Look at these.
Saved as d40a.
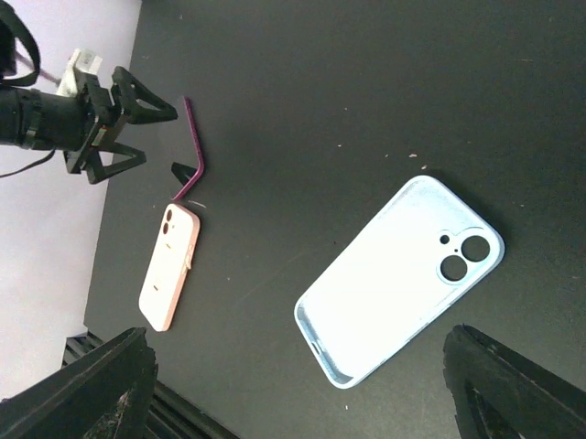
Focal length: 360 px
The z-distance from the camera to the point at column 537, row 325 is 0.19 m.
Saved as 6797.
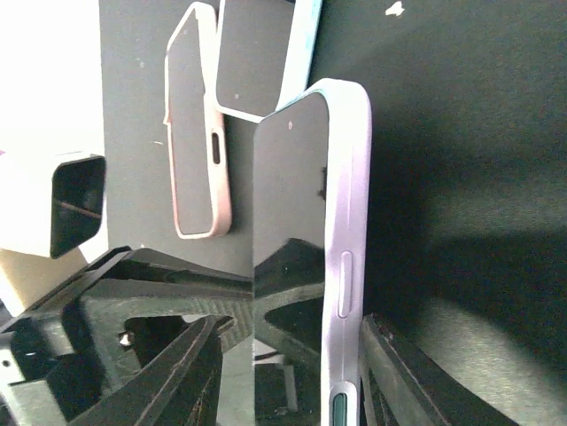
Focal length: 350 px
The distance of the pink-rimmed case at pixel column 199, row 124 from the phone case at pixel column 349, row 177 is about 0.16 m.
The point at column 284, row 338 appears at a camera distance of 0.11 m.
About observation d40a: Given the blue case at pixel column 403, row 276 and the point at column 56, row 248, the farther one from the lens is the point at column 56, row 248.
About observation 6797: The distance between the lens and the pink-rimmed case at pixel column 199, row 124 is 0.22 m.
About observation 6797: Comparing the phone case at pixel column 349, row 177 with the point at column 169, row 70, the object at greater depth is the point at column 169, row 70.
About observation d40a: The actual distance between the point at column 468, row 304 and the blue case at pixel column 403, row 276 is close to 0.04 m.
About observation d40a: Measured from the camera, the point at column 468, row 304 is 0.21 m away.
